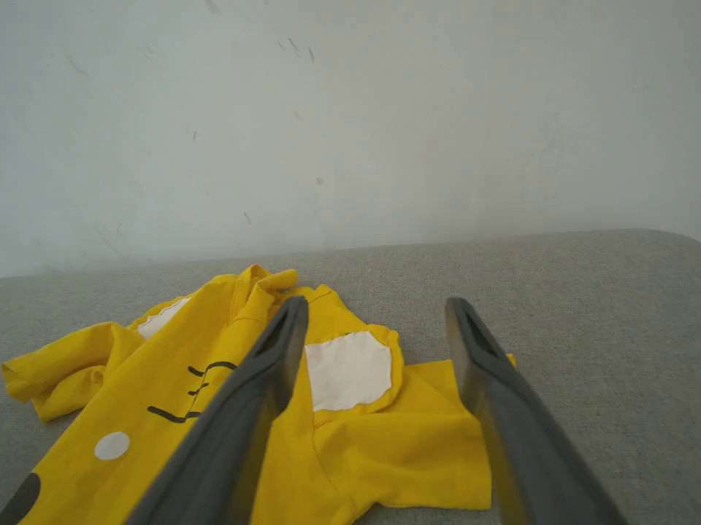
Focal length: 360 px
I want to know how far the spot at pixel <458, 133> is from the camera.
Roughly 43.4 centimetres.
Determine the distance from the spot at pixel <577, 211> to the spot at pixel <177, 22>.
Roughly 54.7 centimetres.
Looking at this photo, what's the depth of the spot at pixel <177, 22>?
Roughly 41.0 centimetres.
